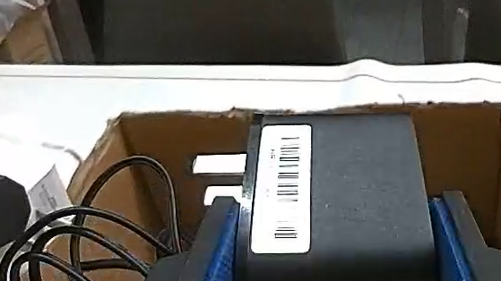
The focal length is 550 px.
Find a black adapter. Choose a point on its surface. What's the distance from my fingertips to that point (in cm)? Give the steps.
Where the fingertips would meet: at (339, 218), depth ~ 12.9 cm
Black adapter: at (333, 234), depth ~ 10.6 cm
Ahead = object depth - fingertip depth = 10.6 - 12.9 = -2.3 cm
Right of the fingertips ~ -0.1 cm
Down from the fingertips ~ -0.3 cm
Total distance = sqrt(ahead**2 + right**2 + down**2) = sqrt((-2.3)**2 + (-0.1)**2 + (-0.3)**2) = 2.3 cm
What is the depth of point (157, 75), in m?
0.683
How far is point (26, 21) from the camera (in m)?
1.642
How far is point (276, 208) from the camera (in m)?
0.110
